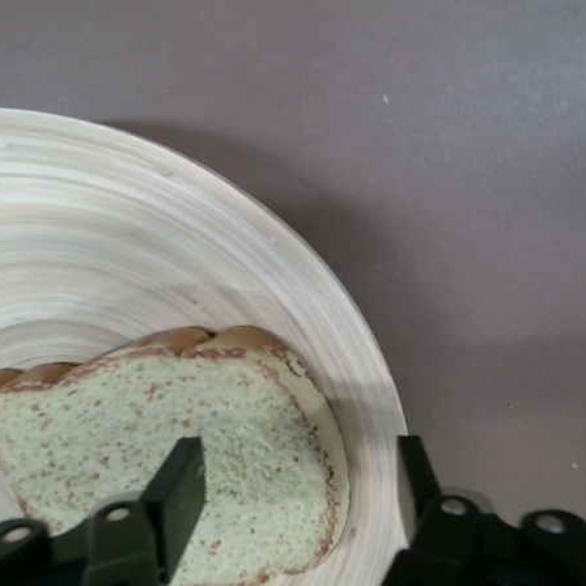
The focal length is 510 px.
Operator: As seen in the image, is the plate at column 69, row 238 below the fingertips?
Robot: no
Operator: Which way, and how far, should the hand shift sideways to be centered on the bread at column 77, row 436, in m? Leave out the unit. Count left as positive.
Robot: +0.090
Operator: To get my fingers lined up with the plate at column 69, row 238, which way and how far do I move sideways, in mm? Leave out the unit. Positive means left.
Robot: +91
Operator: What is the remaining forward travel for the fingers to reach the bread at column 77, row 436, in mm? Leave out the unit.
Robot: 36
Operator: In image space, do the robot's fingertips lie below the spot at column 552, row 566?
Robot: no
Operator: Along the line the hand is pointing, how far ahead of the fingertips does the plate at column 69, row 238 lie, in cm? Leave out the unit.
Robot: 4.1
